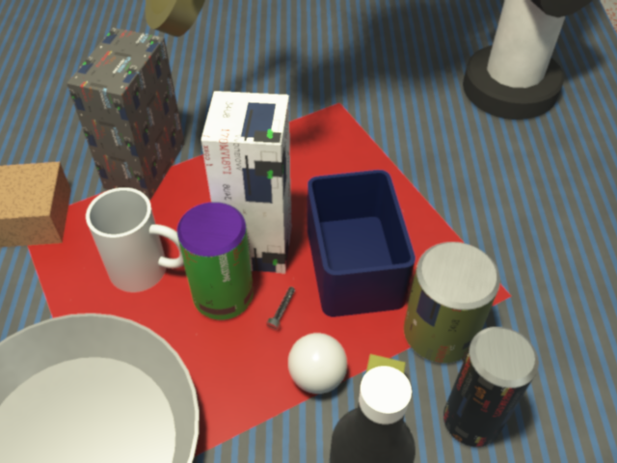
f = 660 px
[request] distance from camera to the mug at (133,249)? Round it.
[reply] 0.66 meters
[request] Of the can at (449,301) and the surface at (475,63), which one is farther from the camera?
[reply] the surface at (475,63)
[request] Using depth, how far is the mug at (133,249) from the box at (129,110)? Round it.
[reply] 0.15 meters
[request] What's the straight distance from the can at (449,301) over to the surface at (121,446)? Round it.
[reply] 0.33 meters
[request] How far apart are the surface at (475,63) and the surface at (488,60) in real space, point to point? Round it.
[reply] 0.02 meters
[request] How much farther off is the surface at (350,216) than the surface at (245,254)? Round it.
[reply] 0.14 meters
[request] Measure how much further back the surface at (163,187) is relative to the box at (129,110). Round it.
[reply] 0.12 meters
[request] What depth would a depth sensor at the camera report for the surface at (121,446)? Round it.
[reply] 0.61 meters
